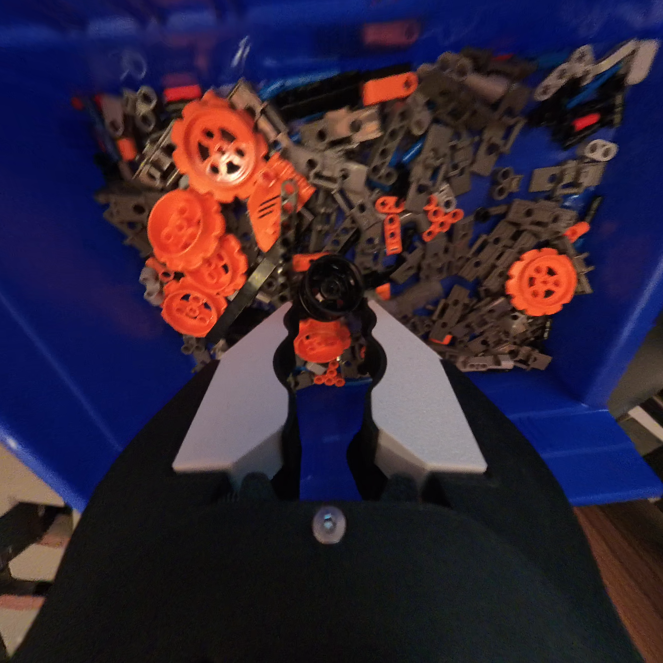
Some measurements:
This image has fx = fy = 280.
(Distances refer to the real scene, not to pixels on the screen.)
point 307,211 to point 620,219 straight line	7 inches
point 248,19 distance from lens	3 inches
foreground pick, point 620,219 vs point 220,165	Point 220,165
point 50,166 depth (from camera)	4 inches
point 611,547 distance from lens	12 inches
